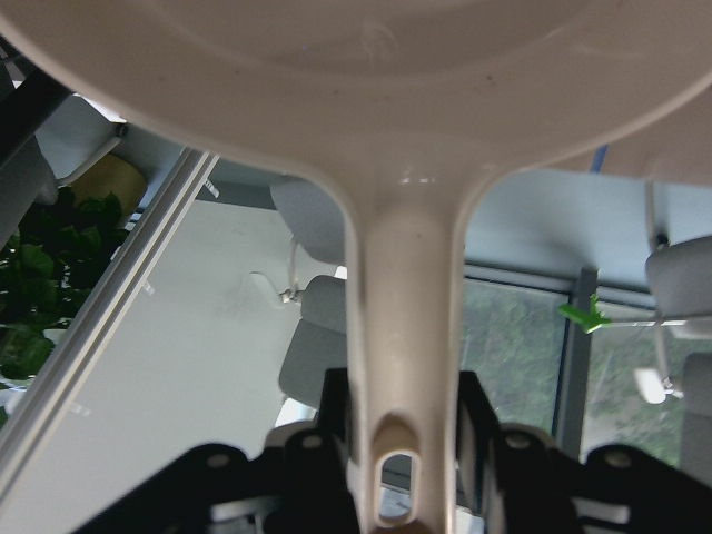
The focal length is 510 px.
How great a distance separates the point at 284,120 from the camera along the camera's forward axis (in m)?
0.140

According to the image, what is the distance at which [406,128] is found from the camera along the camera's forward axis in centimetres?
14.0

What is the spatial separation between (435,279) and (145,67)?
8.8 cm

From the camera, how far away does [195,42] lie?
0.143 metres

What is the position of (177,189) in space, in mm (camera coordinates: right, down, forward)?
(-234, -97, 655)

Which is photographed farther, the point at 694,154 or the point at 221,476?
the point at 694,154

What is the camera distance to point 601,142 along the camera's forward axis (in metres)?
0.133

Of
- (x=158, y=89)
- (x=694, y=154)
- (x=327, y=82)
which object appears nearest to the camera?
(x=158, y=89)

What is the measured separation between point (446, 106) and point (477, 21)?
0.029 meters

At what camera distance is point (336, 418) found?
115 millimetres

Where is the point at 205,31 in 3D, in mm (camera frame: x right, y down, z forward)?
(-44, -66, 144)

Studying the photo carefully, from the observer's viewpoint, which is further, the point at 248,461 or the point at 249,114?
the point at 249,114

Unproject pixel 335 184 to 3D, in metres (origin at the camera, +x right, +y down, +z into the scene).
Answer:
(-0.007, -0.021, 0.132)

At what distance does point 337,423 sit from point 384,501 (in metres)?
0.042

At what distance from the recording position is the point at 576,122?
0.137m

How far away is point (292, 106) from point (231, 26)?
0.029 meters

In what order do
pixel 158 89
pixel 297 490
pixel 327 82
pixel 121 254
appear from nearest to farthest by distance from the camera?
pixel 297 490 → pixel 158 89 → pixel 327 82 → pixel 121 254

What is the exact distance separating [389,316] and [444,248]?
0.069ft

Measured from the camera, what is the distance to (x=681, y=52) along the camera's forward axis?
0.131 m

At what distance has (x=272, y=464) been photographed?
97 millimetres

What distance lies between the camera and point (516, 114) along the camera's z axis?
5.60 inches

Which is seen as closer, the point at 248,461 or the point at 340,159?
the point at 248,461

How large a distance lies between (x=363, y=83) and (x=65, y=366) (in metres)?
0.543
